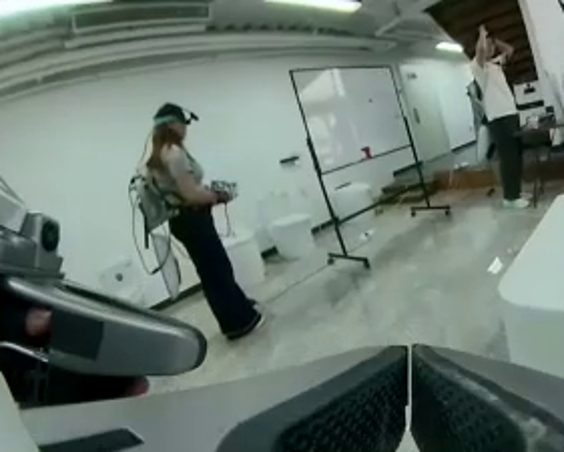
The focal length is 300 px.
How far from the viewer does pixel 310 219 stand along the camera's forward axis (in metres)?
3.366

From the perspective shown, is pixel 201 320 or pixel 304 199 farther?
pixel 304 199

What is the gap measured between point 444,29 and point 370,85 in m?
2.177

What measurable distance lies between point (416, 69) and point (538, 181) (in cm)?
324.0

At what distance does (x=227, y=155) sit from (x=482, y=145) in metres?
2.797

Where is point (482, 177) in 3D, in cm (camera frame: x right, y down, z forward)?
(247.4, -59.6, 320.0)

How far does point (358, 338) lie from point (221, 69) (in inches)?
129.92

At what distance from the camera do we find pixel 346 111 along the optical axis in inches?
102.49

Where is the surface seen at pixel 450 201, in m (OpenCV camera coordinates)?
(1.972, -0.270, 3.219)

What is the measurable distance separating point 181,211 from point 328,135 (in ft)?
4.441

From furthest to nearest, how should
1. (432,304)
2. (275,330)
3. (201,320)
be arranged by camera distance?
(201,320) → (275,330) → (432,304)

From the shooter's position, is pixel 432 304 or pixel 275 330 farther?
pixel 275 330

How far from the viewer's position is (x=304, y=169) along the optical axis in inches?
156.90

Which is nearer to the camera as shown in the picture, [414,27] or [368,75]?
[368,75]

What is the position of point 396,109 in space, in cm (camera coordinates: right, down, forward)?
(112.0, -121.9, 285.1)

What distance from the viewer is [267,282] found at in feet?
9.860

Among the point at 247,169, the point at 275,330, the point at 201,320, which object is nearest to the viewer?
the point at 275,330

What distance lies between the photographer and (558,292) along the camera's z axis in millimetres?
624

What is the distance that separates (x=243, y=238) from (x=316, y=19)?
9.722 ft

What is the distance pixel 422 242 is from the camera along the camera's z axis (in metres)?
2.426

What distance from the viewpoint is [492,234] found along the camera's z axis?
1977mm

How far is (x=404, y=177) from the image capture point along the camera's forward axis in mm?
4500

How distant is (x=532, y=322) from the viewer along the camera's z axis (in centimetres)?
46.6
